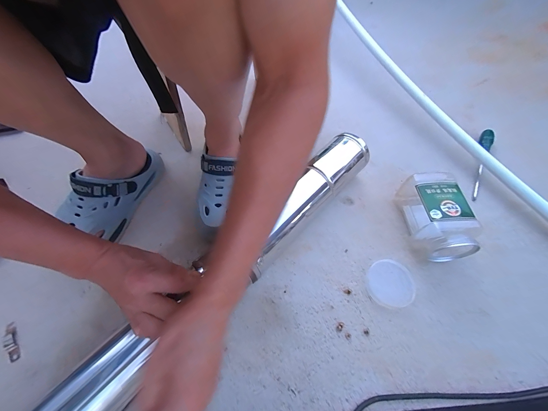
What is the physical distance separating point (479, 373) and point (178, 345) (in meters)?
0.447

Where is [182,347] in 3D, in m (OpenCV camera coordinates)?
(-0.079, 0.123, 0.210)

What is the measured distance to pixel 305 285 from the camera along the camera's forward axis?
43.1 centimetres

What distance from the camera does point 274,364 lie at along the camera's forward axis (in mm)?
367

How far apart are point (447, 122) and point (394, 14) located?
1271mm

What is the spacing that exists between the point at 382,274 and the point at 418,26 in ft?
5.272

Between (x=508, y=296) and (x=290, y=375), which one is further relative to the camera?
(x=508, y=296)

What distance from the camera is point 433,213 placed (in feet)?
1.384

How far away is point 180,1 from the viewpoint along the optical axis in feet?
0.479

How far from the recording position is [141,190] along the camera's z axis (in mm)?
488

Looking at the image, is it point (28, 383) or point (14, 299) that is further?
point (14, 299)

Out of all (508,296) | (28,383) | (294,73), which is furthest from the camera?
(508,296)

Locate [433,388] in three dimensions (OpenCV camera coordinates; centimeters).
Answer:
(23.4, 26.9, 35.7)

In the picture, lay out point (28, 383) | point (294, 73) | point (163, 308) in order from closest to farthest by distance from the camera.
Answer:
point (294, 73)
point (163, 308)
point (28, 383)

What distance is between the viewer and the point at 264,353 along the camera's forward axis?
375 mm

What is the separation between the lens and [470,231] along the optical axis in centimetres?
41.3

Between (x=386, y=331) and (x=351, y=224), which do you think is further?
(x=351, y=224)

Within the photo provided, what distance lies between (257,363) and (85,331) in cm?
27.4

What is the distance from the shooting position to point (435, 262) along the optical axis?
451 mm

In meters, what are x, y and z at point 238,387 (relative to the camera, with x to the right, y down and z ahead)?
(-0.051, 0.262, 0.351)

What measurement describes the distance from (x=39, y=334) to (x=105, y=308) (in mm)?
91

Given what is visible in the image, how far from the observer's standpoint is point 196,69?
214 millimetres

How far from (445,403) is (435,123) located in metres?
0.577
